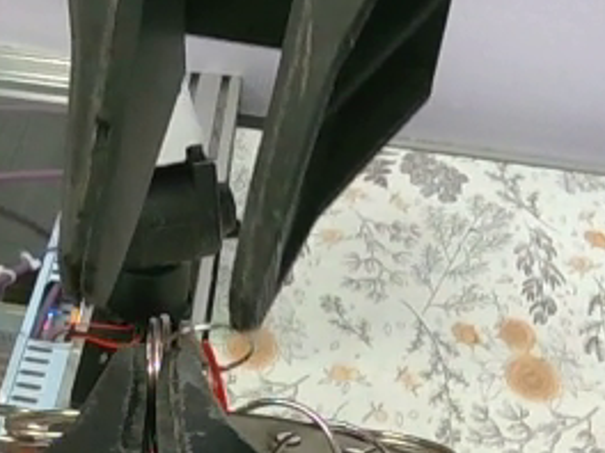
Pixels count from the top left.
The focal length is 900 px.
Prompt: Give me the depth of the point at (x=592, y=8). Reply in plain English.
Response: 815 mm from the camera.

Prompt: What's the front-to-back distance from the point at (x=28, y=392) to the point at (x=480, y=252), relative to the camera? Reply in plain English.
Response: About 172 mm.

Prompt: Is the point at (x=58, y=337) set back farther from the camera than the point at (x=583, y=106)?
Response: no

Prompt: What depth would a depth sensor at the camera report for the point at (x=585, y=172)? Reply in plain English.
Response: That's 850 mm.

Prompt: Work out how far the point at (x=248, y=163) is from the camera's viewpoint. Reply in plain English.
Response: 796 mm from the camera.

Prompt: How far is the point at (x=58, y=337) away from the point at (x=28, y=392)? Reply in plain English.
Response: 51 mm or so.

